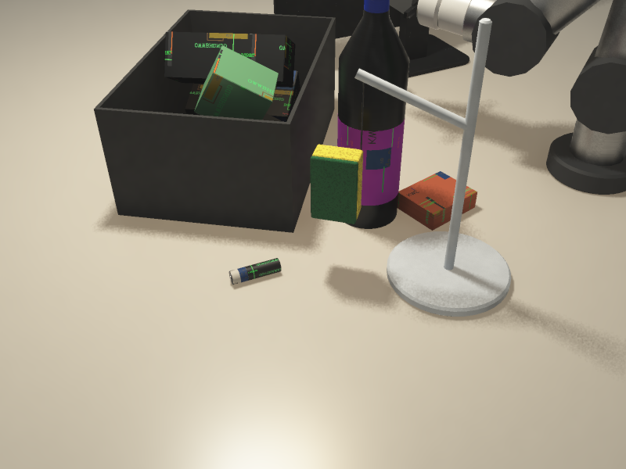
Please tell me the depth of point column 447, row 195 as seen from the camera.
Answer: approximately 95.2 centimetres
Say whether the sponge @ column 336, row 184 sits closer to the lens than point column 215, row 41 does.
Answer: yes
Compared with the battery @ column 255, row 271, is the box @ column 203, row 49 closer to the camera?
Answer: no
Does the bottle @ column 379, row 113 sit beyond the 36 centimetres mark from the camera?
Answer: yes
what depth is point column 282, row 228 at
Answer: approximately 93.2 centimetres
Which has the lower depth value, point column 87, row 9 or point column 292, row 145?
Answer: point column 292, row 145
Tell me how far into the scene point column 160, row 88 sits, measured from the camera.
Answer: approximately 106.6 centimetres
